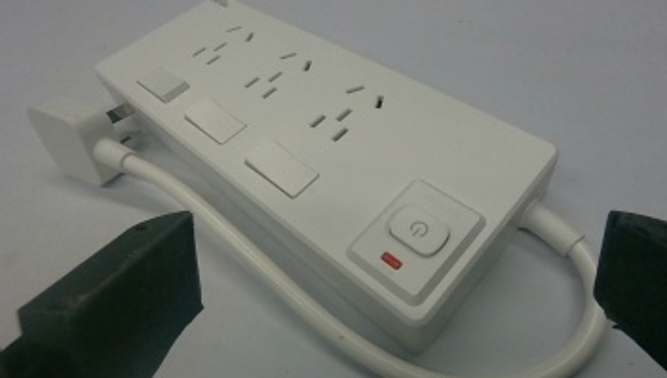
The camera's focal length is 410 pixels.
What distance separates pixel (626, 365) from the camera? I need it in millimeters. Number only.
120
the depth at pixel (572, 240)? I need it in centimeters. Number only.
13.9
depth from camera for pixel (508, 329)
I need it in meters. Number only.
0.133
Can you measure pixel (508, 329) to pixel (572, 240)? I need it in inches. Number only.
1.5
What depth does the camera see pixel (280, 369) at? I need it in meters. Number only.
0.138
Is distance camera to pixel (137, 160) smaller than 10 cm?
no
